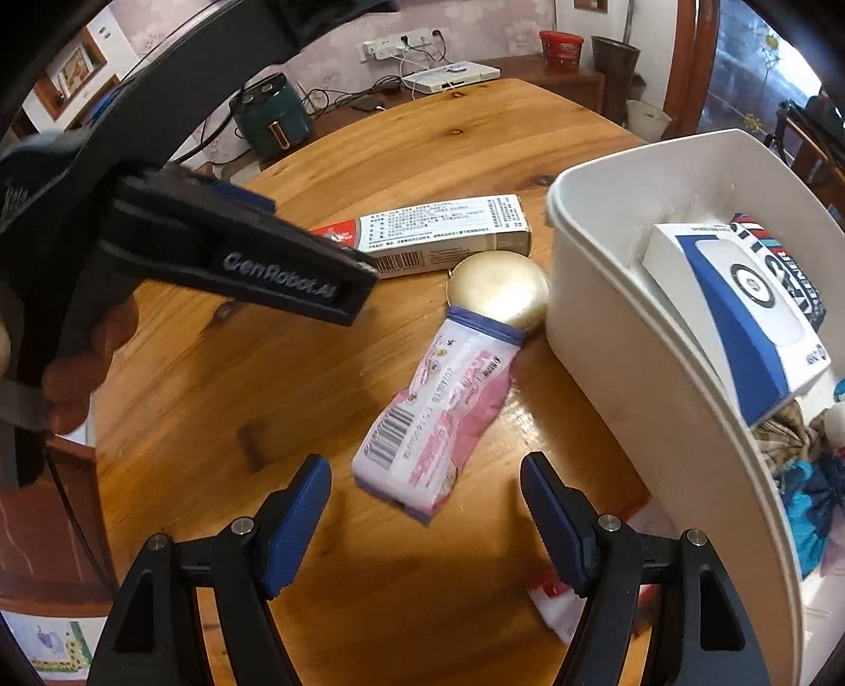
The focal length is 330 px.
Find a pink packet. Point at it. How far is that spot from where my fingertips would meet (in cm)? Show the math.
Where the fingertips would meet: at (430, 461), depth ≈ 12.9 cm
Pink packet: at (412, 456), depth ≈ 13.0 cm
Forward = object depth − fingertip depth = 13.0 − 12.9 = 0.1 cm
Right of the fingertips ≈ -0.8 cm
Down from the fingertips ≈ -0.2 cm
Straight-line distance = √(forward² + right² + down²) = √(0.1² + (-0.8)² + (-0.2)²) = 0.8 cm
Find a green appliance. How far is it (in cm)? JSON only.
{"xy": [271, 117], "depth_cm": 69.4}
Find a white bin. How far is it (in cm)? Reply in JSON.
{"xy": [611, 327], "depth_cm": 9.7}
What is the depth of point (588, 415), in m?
0.141
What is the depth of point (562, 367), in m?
0.151
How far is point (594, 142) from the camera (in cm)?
21.7
